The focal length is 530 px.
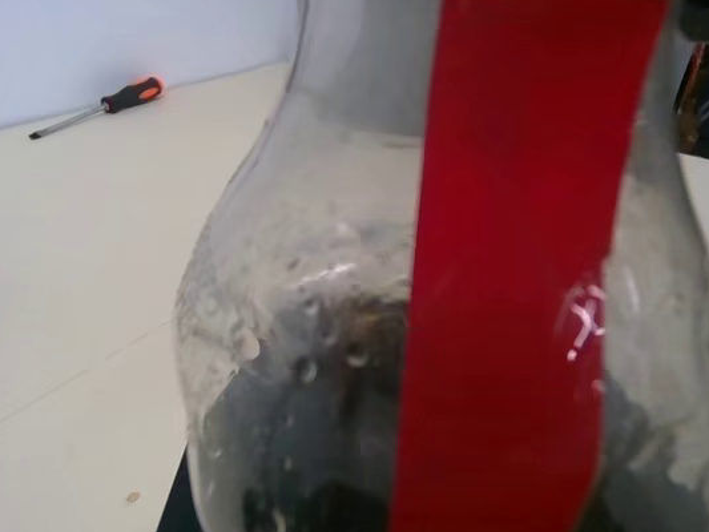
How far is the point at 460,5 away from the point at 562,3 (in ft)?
0.057

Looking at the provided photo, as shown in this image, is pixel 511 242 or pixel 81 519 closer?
pixel 511 242

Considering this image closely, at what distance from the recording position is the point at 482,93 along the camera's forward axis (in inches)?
3.57

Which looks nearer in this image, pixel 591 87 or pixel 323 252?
pixel 591 87

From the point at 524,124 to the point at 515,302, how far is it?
0.112 feet

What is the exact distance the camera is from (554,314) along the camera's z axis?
8.3 cm

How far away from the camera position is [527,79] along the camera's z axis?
90mm

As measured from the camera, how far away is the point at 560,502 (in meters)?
0.060

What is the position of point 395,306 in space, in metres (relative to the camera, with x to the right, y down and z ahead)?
(0.008, 0.008, 0.099)

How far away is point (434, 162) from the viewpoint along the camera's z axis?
8.9 centimetres

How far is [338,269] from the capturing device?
0.126 metres

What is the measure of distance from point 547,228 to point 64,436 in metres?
0.242

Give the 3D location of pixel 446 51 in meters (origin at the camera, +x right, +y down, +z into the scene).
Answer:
(0.016, -0.038, 0.093)

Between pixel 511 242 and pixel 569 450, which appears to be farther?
pixel 511 242

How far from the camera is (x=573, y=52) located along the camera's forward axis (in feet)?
0.303

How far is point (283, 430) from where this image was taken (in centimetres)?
6.8

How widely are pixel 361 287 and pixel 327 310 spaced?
0.045ft

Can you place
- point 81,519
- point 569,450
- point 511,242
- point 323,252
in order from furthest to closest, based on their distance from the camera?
point 81,519 > point 323,252 > point 511,242 > point 569,450

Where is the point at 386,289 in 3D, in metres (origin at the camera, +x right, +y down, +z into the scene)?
(0.007, 0.005, 0.110)

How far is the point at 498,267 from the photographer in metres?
0.084

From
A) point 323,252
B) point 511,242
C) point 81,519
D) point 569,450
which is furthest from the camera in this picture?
point 81,519

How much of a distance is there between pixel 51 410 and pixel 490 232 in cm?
25.2

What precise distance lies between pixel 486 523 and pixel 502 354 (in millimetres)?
22
